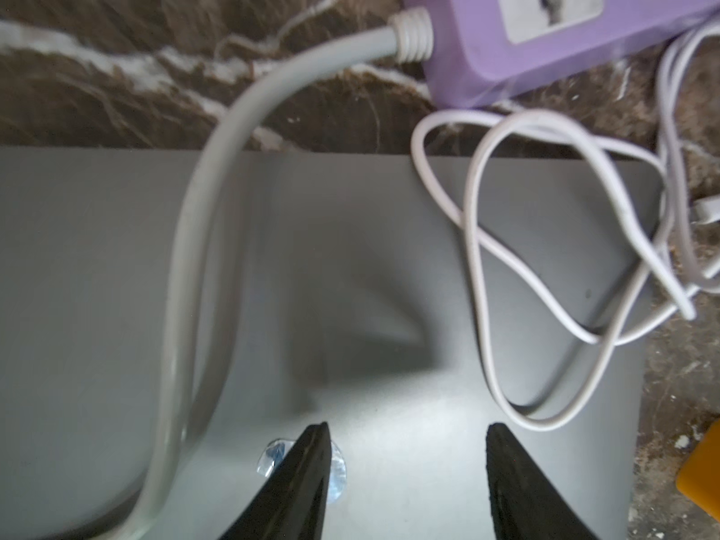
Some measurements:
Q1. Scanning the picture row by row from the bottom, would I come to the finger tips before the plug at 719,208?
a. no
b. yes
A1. b.

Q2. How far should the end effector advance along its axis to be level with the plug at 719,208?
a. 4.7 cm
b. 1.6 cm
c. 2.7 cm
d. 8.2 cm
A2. d.

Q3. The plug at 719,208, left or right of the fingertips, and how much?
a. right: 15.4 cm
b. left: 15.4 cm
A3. a.

